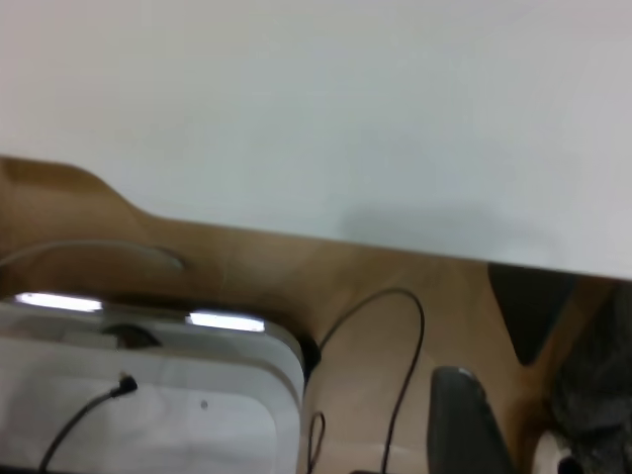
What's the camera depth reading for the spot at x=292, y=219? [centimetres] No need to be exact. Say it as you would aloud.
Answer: Thirty-nine centimetres.
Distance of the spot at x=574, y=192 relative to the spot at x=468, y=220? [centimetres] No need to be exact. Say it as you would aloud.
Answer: Seven centimetres.
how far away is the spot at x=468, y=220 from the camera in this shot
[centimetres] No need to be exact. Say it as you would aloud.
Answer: Thirty-nine centimetres.
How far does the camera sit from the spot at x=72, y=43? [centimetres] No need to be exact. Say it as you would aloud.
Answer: Thirty-eight centimetres.
